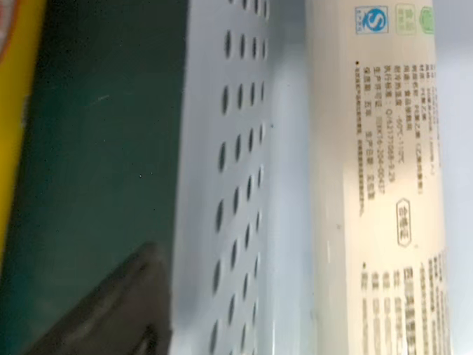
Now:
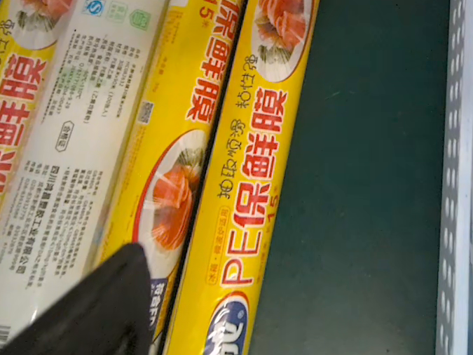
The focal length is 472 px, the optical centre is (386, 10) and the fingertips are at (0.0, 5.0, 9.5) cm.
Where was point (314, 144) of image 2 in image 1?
[68, 181]
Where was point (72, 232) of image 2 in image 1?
out of view
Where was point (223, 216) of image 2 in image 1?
out of view
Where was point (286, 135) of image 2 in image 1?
out of view
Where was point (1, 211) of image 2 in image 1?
out of view
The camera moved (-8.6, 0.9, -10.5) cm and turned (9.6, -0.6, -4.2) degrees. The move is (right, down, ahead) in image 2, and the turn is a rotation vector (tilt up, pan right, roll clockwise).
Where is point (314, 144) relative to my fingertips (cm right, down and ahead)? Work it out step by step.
Same point in image 1: (68, 181)
Lens distortion: small
Without the rotation = (68, 181) rotated by (-9.6, 0.6, 4.2) degrees = (36, 249)
Shift in x = 36 − 314 = -278 px
Pixels from centre = 36 − 386 = -350 px
Depth = (focal length × move right − pixels from centre × move ahead) ÷ shift = (472 × (-8.6) − (-350) × (-10.5)) ÷ (-278) = (-4059.2 − 3675) ÷ (-278) = -7734.2 ÷ (-278) = 27.8 cm
Right of the camera ≈ -4.2 cm
Down from the camera ≈ 7.4 cm
From the fingertips = (right, down, depth) − fingertips = (-4.2, 7.4, 27.8) − (0.0, 5.0, 9.5) = (-4.2, 2.4, 18.3) cm
Between the fingers? no
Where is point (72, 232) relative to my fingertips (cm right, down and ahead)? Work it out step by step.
Same point in image 1: out of view, so can't triangulate
Depth ≈ 22.3 cm
Right of the camera ≈ -14.9 cm
Down from the camera ≈ 9.8 cm
From the fingertips = (right, down, depth) − fingertips = (-14.9, 9.8, 22.3) − (0.0, 5.0, 9.5) = (-14.9, 4.8, 12.8) cm
Between the fingers? no
